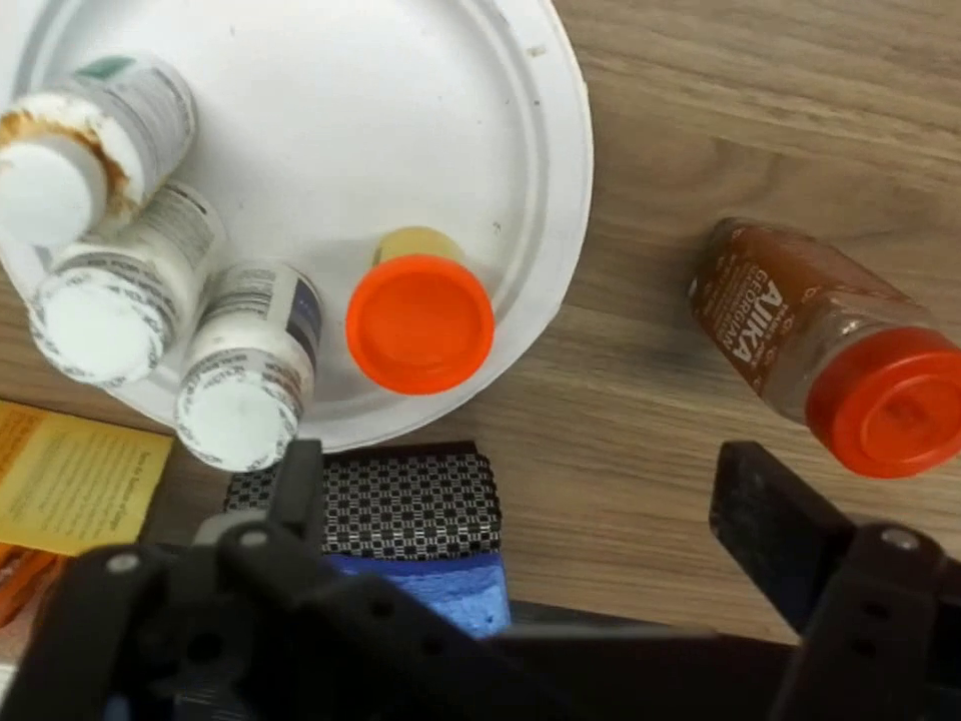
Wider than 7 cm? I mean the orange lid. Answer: nope
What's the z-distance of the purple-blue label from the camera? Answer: It's about 27.0 cm away.
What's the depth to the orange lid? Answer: Roughly 24.9 cm.
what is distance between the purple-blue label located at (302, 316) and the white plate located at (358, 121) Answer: approx 7.4 cm
